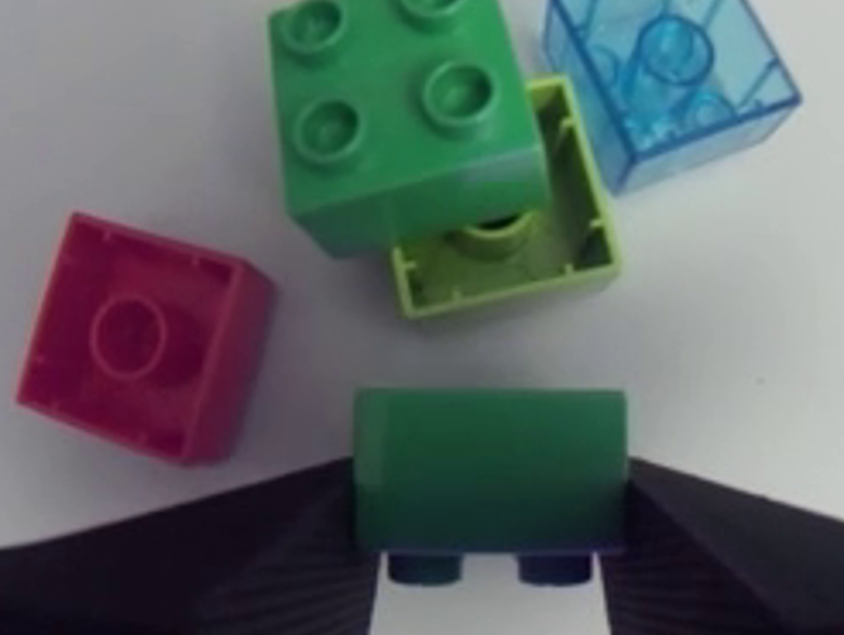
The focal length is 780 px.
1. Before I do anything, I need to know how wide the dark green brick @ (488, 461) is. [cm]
A grasp on the dark green brick @ (488, 461) requires a jaw opening of about 2.1cm.
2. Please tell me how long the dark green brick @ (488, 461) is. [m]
At its longest, the dark green brick @ (488, 461) measures roughly 0.034m.
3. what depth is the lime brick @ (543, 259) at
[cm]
From the lens, the lime brick @ (543, 259) is about 11.5cm away.
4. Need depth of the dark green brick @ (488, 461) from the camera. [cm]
In camera coordinates, the dark green brick @ (488, 461) has a depth of 9.5cm.
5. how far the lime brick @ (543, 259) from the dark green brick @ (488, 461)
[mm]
The Euclidean distance from the lime brick @ (543, 259) to the dark green brick @ (488, 461) measures 33mm.
